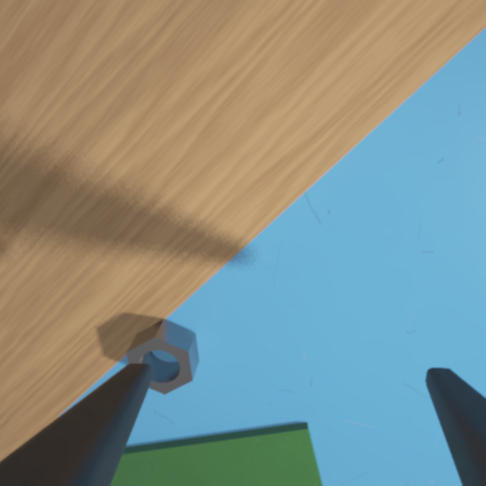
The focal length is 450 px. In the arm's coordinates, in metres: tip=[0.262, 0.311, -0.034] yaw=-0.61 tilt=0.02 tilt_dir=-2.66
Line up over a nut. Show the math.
Nut: pixel (169, 342)
Going straight down, the gripper lands at: (292, 285)
Offset right in the picture: about -0.036 m
Offset up in the picture: about -0.014 m
Picture right, in the arm's axes = (cos(yaw), sin(yaw)) = (cos(-0.61), sin(-0.61)) = (0.820, -0.573)
Picture up, in the arm's axes = (-sin(yaw), cos(yaw)) = (0.573, 0.820)
Move = offset right * picture right + offset up * picture up = -0.036 * (0.820, -0.573) + (-0.014) * (0.573, 0.820) = (-0.038, 0.009) m
Goal = tip + move = (0.262, 0.311) + (-0.038, 0.009) = (0.224, 0.320) m
Length of the move = sqrt((-0.038)^2 + 0.009^2) = 0.039 m
Lined up before moving (within 0.02 m)? 0.039 >= 0.02, so no
